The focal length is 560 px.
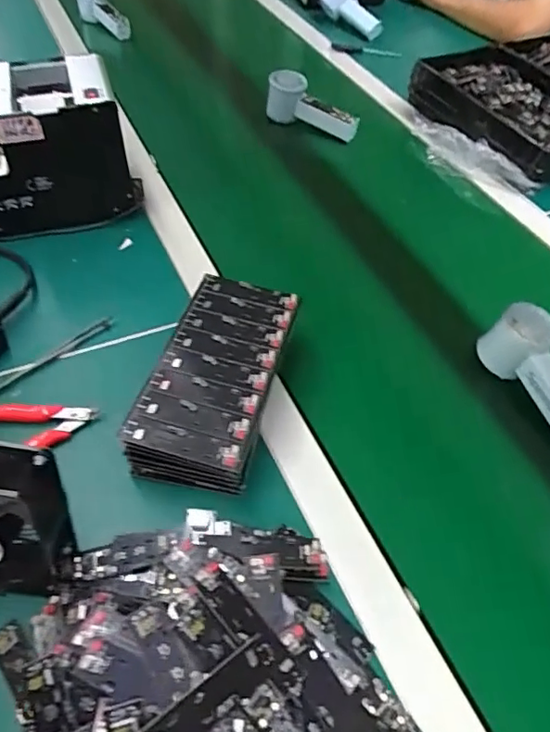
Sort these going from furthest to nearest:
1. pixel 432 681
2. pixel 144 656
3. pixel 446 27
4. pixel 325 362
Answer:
1. pixel 446 27
2. pixel 325 362
3. pixel 432 681
4. pixel 144 656

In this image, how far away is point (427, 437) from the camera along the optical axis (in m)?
0.683

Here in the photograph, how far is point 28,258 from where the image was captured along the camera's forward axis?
2.140 feet

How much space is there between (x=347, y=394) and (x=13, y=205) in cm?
45.0

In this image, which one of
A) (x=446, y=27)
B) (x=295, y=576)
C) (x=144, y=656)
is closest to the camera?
(x=144, y=656)

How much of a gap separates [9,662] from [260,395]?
0.255m

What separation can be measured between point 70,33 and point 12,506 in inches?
48.61

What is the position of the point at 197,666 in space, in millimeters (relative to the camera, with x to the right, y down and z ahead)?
(-46, 177, 336)

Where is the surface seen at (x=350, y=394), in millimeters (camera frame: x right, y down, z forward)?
(89, 33, 666)

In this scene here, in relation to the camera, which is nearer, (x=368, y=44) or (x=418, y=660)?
(x=418, y=660)

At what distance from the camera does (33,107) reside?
0.609 metres

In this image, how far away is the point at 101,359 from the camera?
22.24 inches

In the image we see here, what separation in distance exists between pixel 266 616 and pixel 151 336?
0.319m

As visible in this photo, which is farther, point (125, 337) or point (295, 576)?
point (125, 337)

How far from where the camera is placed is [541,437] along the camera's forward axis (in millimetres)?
629

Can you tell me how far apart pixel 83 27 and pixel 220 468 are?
1.190 m

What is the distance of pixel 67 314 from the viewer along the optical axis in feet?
1.981

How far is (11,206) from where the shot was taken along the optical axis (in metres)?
0.654

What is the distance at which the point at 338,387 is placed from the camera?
66.2 centimetres

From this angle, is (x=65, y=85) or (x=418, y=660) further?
(x=65, y=85)

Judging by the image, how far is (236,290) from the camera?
1.806 ft

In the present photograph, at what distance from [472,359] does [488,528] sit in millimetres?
239

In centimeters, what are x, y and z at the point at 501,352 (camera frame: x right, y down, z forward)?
(22.5, -1.4, 56.0)
